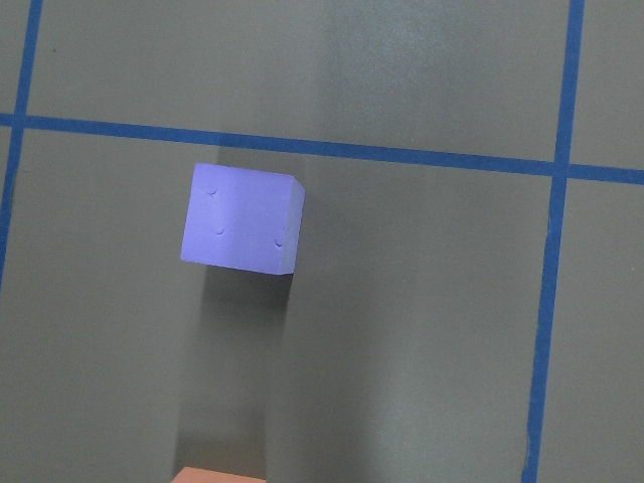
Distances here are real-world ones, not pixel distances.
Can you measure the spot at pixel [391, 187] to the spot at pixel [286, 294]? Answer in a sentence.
The spot at pixel [391, 187] and the spot at pixel [286, 294] sit about 10.8 cm from each other.
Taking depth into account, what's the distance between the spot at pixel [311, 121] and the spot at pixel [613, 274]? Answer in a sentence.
The segment joining the spot at pixel [311, 121] and the spot at pixel [613, 274] has a length of 23.6 cm.
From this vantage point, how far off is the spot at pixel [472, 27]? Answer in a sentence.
The spot at pixel [472, 27] has a depth from the camera of 33.4 cm.
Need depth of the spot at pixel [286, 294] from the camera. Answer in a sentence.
The spot at pixel [286, 294] lies at roughly 33.6 cm from the camera.
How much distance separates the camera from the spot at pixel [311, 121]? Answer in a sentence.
The estimated depth of the spot at pixel [311, 121] from the camera is 34.0 cm.
